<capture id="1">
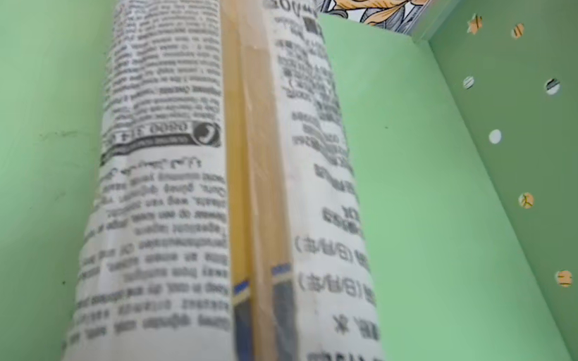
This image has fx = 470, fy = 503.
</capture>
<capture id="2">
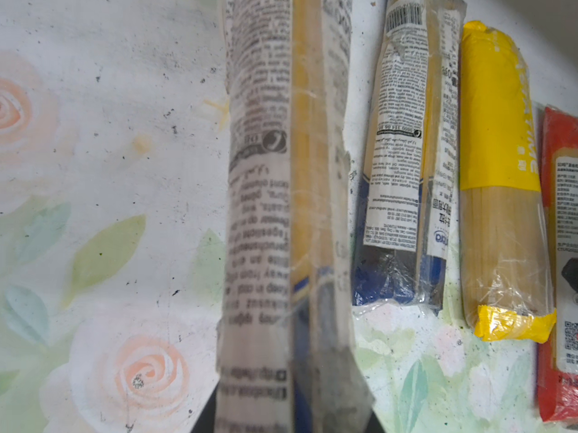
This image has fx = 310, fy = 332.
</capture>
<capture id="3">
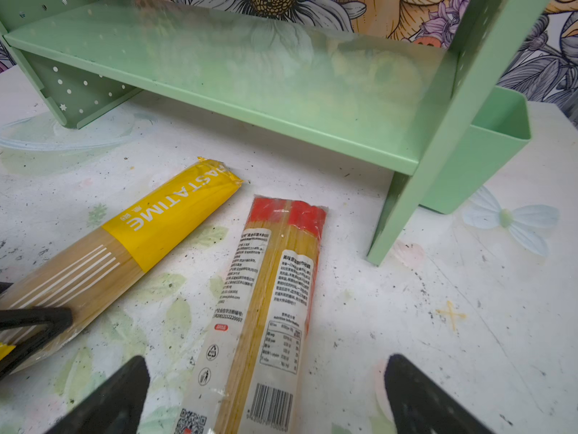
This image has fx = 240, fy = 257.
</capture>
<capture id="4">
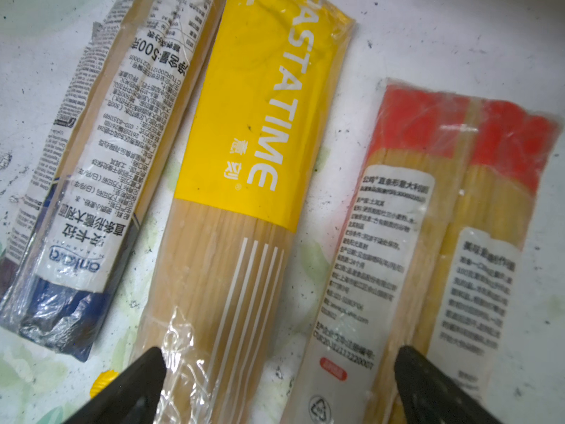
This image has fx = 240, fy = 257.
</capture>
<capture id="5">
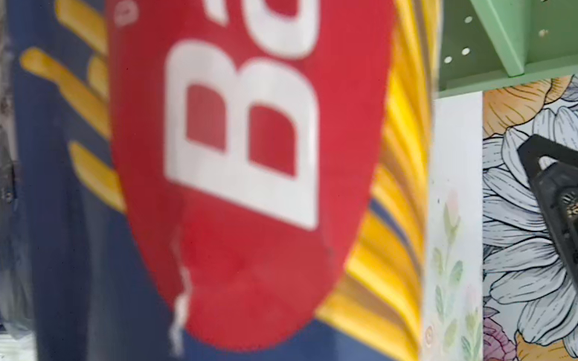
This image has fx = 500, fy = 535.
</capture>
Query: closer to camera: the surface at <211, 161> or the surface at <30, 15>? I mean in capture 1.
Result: The surface at <211, 161>.
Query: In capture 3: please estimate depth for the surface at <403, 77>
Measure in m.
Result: ~0.238 metres.
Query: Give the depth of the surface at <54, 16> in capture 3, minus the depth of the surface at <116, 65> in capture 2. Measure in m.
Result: 0.111 metres.
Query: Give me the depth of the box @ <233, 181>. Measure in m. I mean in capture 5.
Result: ~0.047 metres.
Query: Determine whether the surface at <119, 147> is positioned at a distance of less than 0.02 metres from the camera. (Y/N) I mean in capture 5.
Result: N.
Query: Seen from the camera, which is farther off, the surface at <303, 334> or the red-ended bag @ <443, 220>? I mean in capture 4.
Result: The surface at <303, 334>.
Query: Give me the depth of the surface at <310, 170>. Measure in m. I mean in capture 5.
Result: ~0.050 metres.
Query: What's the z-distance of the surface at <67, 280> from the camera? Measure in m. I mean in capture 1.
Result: ~0.117 metres.
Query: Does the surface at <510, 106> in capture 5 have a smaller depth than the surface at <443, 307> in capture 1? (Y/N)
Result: N.
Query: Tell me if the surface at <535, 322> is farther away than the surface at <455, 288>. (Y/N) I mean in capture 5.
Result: Y.
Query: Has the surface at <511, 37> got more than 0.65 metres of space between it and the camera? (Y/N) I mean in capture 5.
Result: N.
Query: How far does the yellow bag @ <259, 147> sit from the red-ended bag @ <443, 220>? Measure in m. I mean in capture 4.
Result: ~0.096 metres.
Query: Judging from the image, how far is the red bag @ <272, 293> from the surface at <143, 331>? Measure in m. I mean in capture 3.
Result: ~0.124 metres.
